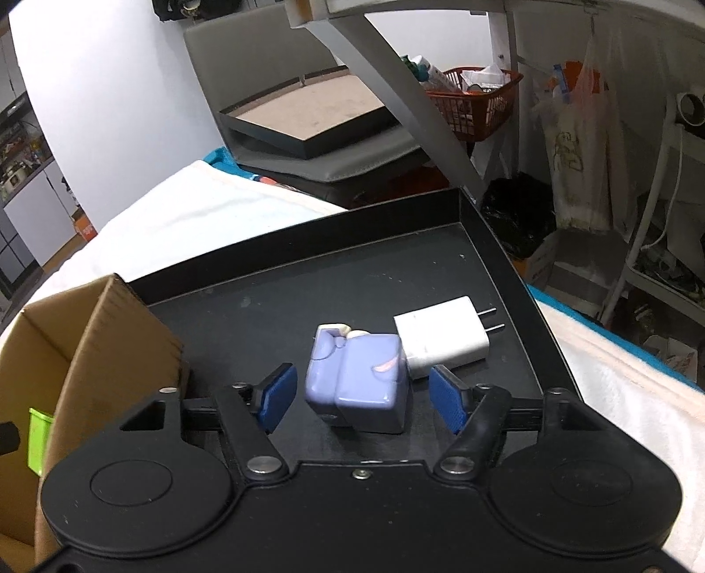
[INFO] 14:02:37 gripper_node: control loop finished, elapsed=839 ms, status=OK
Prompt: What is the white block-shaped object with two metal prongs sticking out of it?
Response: A plug-in power adapter

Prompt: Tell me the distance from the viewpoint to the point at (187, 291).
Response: 26.1 cm

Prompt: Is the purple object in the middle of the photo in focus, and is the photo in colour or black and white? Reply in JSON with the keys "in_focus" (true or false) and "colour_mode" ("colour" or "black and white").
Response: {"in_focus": true, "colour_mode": "colour"}

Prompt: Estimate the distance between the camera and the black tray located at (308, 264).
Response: 25.1 cm

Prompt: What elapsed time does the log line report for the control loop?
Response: 839 ms

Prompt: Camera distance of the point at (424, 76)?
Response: 32.4 cm

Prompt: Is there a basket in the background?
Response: Yes, there is a reddish basket in the background.

